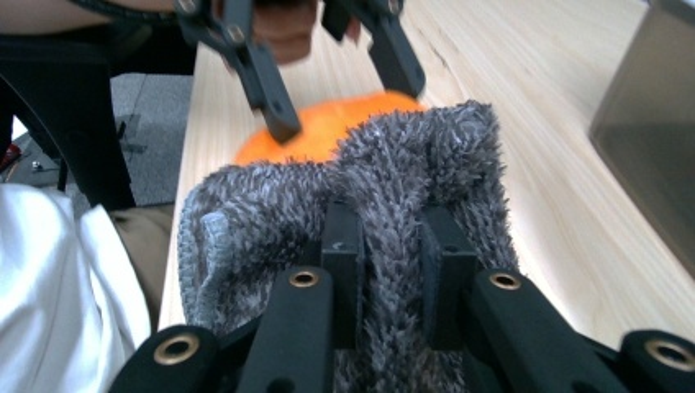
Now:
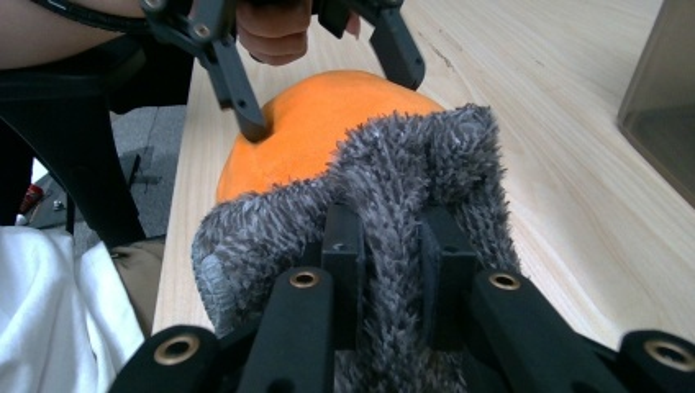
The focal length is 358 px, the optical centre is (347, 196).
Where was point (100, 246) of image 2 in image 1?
[99, 209]
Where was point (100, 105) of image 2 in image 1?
[103, 73]
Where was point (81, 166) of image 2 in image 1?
[79, 129]
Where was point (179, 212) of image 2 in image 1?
[186, 181]
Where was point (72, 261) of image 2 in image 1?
[74, 221]
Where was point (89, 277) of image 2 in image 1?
[90, 237]
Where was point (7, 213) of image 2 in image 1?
out of view
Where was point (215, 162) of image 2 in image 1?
[220, 138]
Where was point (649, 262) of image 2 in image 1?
[600, 256]
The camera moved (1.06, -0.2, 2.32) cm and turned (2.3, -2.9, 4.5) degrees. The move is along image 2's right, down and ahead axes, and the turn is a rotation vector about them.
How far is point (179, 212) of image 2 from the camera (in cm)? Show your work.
Match in image 1: (186, 181)
Lens distortion: small
Corrected for the turn = (186, 181) rotated by (-2.3, 2.9, -4.5) degrees = (207, 207)
Shift in x = 207 - 179 = 28 px
Pixels from centre = 207 - 347 = -140 px
Depth = (focal length × move right - pixels from centre × move ahead) / shift = (358 × 1.06 - (-140) × 2.32) / 28 = (379.48 - (-324.8)) / 28 = 704.28 / 28 = 25.2 cm
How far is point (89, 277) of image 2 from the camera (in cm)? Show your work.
Match in image 1: (90, 237)
Lens distortion: small
Corrected for the turn = (90, 237) rotated by (-2.3, 2.9, -4.5) degrees = (119, 269)
Shift in x = 119 - 89 = 30 px
Pixels from centre = 119 - 347 = -228 px
Depth = (focal length × move right - pixels from centre × move ahead) / shift = (358 × 1.06 - (-228) × 2.32) / 30 = (379.48 - (-528.96)) / 30 = 908.44 / 30 = 30.3 cm
